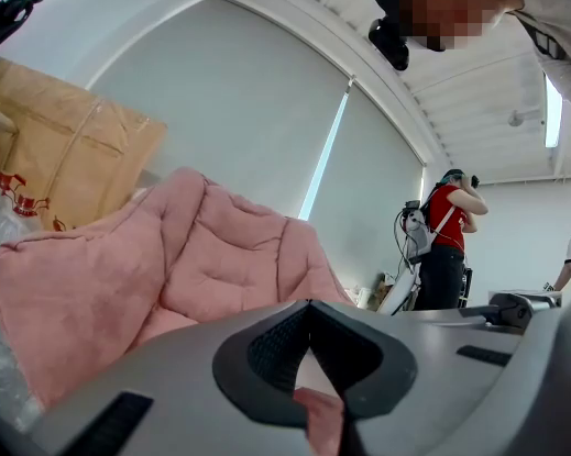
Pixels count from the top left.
What depth does the camera see the point at (200, 262) at? Answer in a sentence.
It's 18.9 inches away.
Tell me the distance from the camera to the spot at (343, 110). Tell me briefly.
Looks like 48.4 inches.
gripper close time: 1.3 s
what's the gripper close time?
1.3 s
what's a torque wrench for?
It tightens a bolt or nut to a set torque.
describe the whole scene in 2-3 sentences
A dark gripper is at the bottom of the frame, holding or touching a bit of pink fabric, with a larger pink padded item lying behind it on a grey surface. Brown cardboard or paper is on the left, and a person in a red top with gear on their back stands on the right. Large pale blinds or panels cover the back wall, and part of another person leans in at the top right.
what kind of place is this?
It's an indoor workspace with a high white ceiling and white walls.
please estimate depth for the spot at (210, 173)
Answer in a sentence.
I'd estimate 33.9 inches.
What's the depth of the spot at (394, 165) in this frame? Tell me briefly.
About 61.0 inches from the camera.
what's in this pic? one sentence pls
A low view past a dark gripper shows a rumpled pink padded fabric item on a grey surface, with a person in a red top standing in the background.
